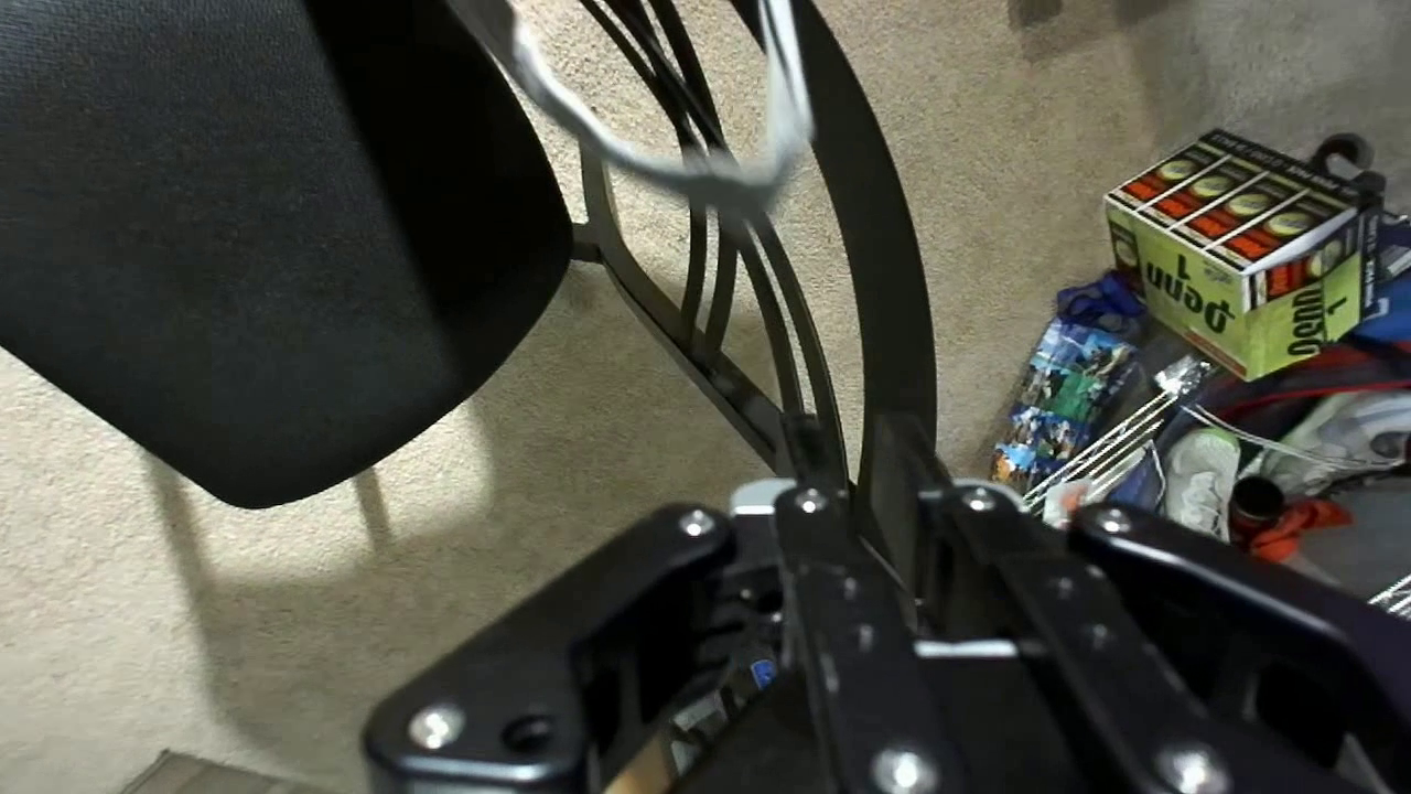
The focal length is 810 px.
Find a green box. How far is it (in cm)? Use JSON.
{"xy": [1241, 229], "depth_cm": 123.6}
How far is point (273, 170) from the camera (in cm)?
59.2
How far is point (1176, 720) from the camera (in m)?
0.074
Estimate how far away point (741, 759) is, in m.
0.081
